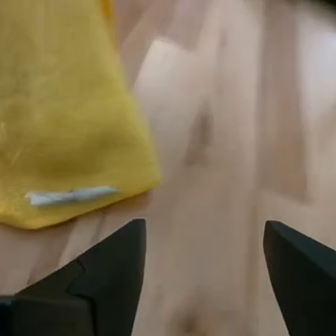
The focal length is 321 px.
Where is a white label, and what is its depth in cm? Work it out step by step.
Pixel: (72, 195)
Opposite edges: (29, 200), (114, 193)
Apparent span = sqrt((114 - 29)^2 + (200 - 193)^2) = 85 px
Actual span: about 3.8 cm
Depth = focal length * actual span / apparent span = 321 * 3.8 / 85 = 14.4 cm
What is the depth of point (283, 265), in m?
0.089
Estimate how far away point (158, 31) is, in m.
0.254
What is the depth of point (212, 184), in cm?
19.2
